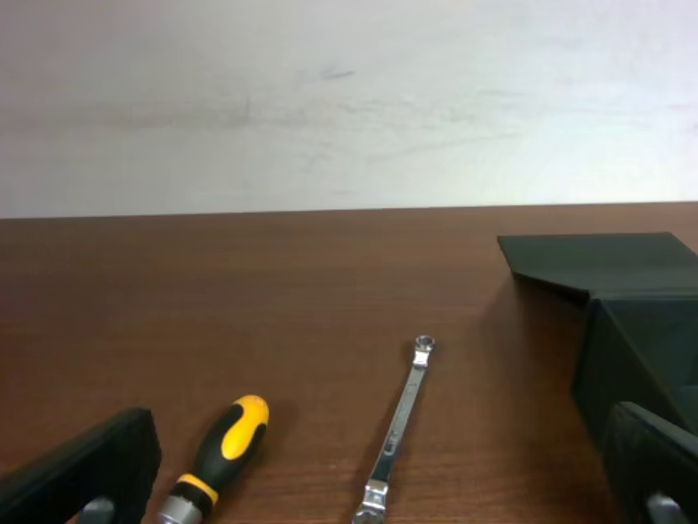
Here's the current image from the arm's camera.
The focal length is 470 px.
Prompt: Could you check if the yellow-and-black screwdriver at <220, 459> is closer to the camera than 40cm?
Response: Yes

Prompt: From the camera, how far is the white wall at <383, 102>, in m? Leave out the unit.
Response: 0.566

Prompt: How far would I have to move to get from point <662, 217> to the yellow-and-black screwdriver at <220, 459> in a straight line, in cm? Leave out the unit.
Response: 57.7

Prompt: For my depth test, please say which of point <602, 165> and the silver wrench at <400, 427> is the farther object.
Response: point <602, 165>

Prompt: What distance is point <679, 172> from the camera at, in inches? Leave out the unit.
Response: 22.9

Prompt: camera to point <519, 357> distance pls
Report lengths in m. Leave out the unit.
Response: 0.361

